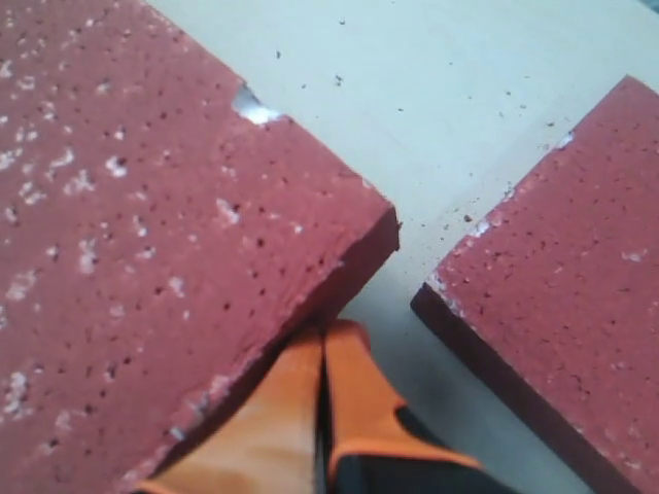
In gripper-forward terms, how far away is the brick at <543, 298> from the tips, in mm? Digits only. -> 46
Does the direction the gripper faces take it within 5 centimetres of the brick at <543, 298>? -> Nope.
